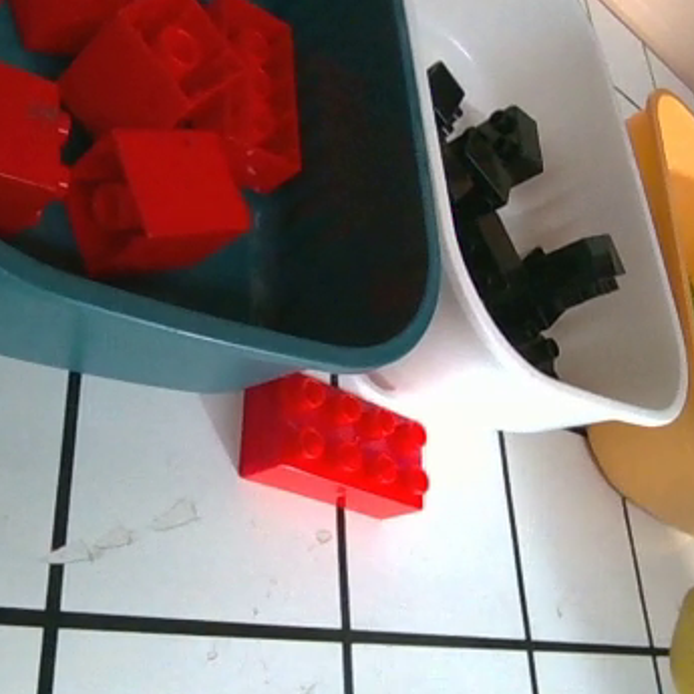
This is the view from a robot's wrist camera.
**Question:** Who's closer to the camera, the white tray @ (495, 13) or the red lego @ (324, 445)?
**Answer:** Pretty sure it's the red lego.

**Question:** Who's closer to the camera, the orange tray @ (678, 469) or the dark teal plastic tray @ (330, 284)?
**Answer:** Pretty sure it's the dark teal plastic tray.

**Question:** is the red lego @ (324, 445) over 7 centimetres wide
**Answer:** no

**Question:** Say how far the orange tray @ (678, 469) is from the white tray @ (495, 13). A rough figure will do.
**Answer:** Around 24 centimetres, point to point.

